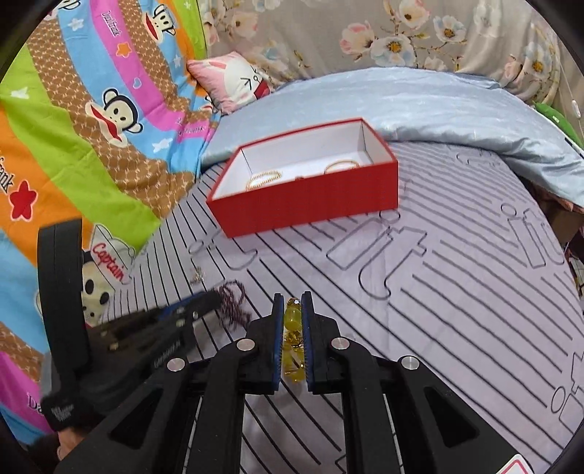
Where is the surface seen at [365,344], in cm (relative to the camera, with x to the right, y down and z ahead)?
(5.8, 7.9, 16.4)

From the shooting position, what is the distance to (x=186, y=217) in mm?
380

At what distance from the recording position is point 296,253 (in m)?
0.25

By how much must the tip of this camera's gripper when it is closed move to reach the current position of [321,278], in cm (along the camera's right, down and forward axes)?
(2.6, -0.4, 9.0)

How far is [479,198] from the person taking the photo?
0.718 ft

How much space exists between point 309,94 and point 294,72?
40.1cm

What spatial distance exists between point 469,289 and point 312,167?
30.6 centimetres

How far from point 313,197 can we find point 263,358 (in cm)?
20.0

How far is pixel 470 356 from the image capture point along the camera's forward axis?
0.12 meters

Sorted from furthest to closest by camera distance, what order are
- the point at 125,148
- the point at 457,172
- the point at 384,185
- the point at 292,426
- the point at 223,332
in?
1. the point at 125,148
2. the point at 457,172
3. the point at 384,185
4. the point at 223,332
5. the point at 292,426

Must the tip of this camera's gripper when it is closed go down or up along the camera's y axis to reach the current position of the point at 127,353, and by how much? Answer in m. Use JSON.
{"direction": "down", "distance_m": 0.019}

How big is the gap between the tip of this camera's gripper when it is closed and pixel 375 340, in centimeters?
8.4

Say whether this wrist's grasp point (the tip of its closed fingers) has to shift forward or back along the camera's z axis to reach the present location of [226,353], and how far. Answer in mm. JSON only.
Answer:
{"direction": "back", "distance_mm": 57}

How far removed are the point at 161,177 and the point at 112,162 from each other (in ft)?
0.47

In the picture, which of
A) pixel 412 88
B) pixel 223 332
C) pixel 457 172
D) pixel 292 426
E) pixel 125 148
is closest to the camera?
pixel 292 426

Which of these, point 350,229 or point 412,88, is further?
point 412,88

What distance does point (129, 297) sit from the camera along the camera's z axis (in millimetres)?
279

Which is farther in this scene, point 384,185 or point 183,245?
point 183,245

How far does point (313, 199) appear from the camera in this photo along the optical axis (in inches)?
9.83

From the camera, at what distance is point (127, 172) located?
1.342 feet

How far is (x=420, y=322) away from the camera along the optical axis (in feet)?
0.52

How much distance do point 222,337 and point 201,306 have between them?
0.170 ft

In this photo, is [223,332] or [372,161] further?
[372,161]

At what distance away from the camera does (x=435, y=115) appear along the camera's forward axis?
36.4cm

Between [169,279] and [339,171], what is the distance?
0.850 ft

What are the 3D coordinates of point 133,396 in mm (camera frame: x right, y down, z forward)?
(-51, 48, 46)

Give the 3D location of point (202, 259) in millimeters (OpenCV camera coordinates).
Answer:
(-123, 18, 290)
